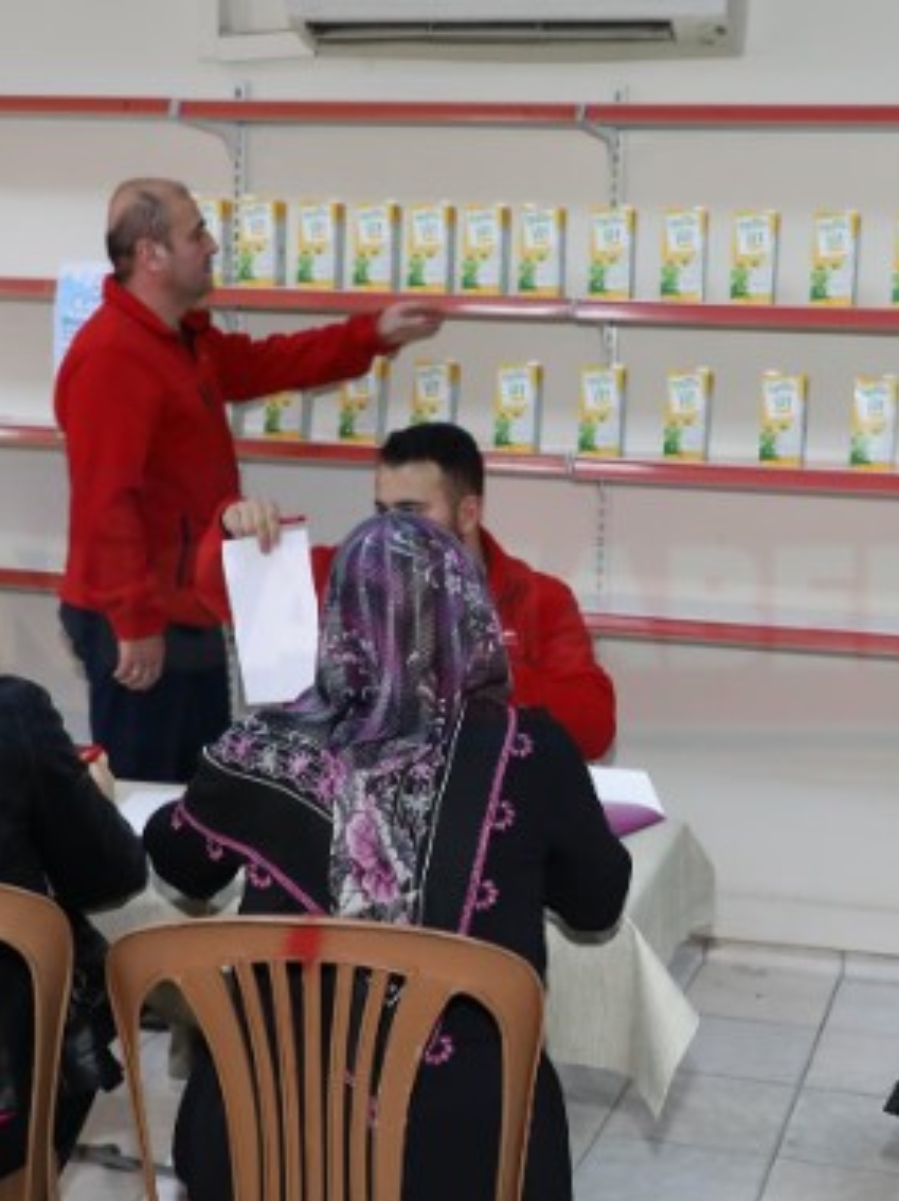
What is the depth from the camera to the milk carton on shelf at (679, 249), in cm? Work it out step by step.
Edges: (685, 208), (682, 302)
Physical span parallel to the image plane ≈ 21.4 cm
Span in pixels = √((685 - 682)² + (302 - 208)²) = 94 px
Focal length ≈ 1610 px
Distance from the camera = focal length × physical span / span in pixels = 1610 × 21.4 / 94 = 366.5 cm
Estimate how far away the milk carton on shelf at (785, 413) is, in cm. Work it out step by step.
Edges: (784, 372), (781, 465)
Physical span parallel to the image plane ≈ 21.3 cm
Span in pixels = √((784 - 781)² + (465 - 372)²) = 93 px
Distance from the camera = focal length × physical span / span in pixels = 1610 × 21.3 / 93 = 368.7 cm
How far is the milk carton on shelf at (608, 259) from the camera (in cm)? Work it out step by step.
Edges: (612, 205), (609, 301)
Physical span parallel to the image plane ≈ 21.8 cm
Span in pixels = √((612 - 609)² + (301 - 205)²) = 96 px
Distance from the camera = focal length × physical span / span in pixels = 1610 × 21.8 / 96 = 365.6 cm
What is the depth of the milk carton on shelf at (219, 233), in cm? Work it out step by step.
Edges: (212, 196), (231, 283)
Physical span parallel to the image plane ≈ 21.2 cm
Span in pixels = √((231 - 212)² + (283 - 196)²) = 89 px
Distance from the camera = focal length × physical span / span in pixels = 1610 × 21.2 / 89 = 383.5 cm
